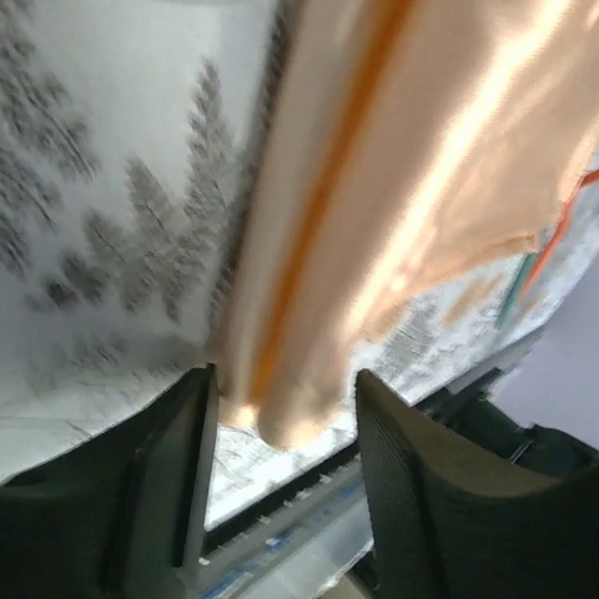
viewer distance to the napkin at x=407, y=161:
10.6 centimeters
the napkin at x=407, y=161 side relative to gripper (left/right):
right
